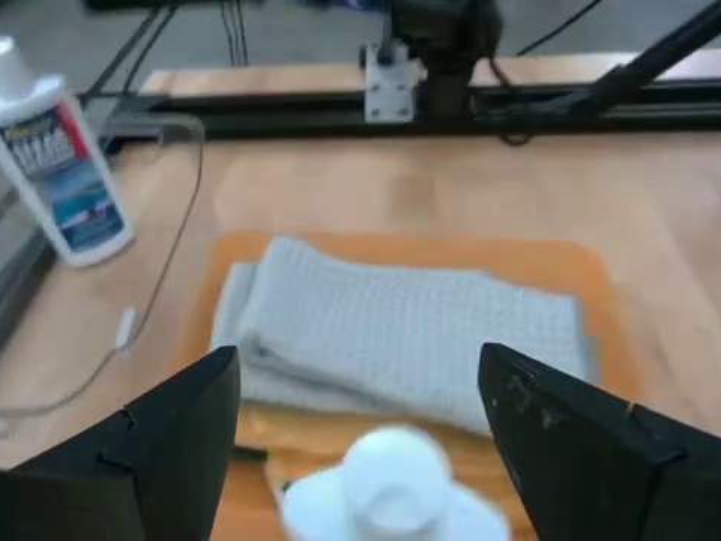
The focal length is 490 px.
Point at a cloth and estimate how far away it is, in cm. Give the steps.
Pixel: (359, 337)
Edge pixels: (217, 310), (597, 371)
Apparent size = sqrt((597 - 217)^2 + (371 - 310)^2) = 385 px
Physical size ≈ 21.4 cm
Depth = focal length * physical size / apparent size = 490 * 21.4 / 385 = 27.2 cm
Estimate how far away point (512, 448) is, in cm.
9.2
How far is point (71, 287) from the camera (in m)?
0.417
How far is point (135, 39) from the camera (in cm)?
287.4
